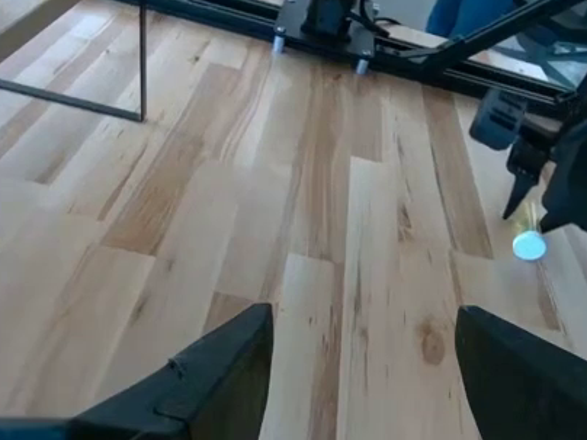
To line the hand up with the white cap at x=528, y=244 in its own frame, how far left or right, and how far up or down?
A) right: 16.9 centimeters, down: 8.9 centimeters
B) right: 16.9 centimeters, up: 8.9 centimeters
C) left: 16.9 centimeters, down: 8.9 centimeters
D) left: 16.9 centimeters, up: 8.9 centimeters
A)
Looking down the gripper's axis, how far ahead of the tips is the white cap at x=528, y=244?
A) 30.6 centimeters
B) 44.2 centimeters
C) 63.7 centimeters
A)
